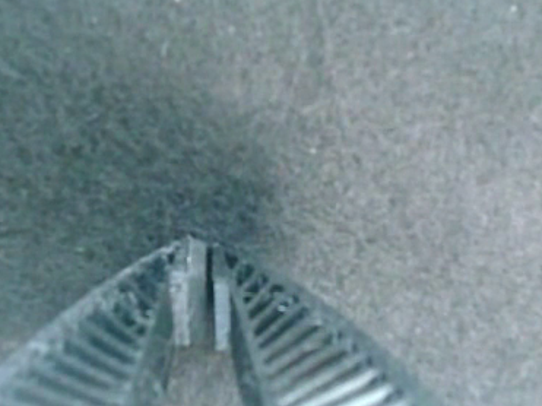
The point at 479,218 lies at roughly 15.1 centimetres from the camera.
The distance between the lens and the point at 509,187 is 15.0 centimetres.
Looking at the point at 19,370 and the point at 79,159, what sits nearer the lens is the point at 19,370.
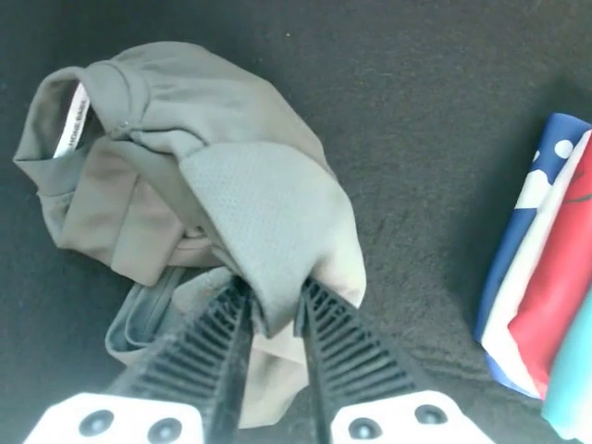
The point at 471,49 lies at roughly 23.9 centimetres from the camera.
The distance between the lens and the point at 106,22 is 22.9 centimetres.
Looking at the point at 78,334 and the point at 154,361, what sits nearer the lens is the point at 154,361.
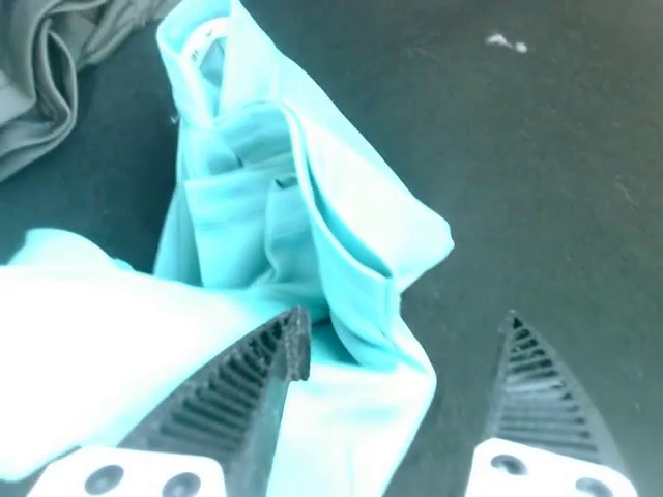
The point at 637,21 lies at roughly 24.5 centimetres from the camera.
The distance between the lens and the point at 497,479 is 7.3 centimetres.
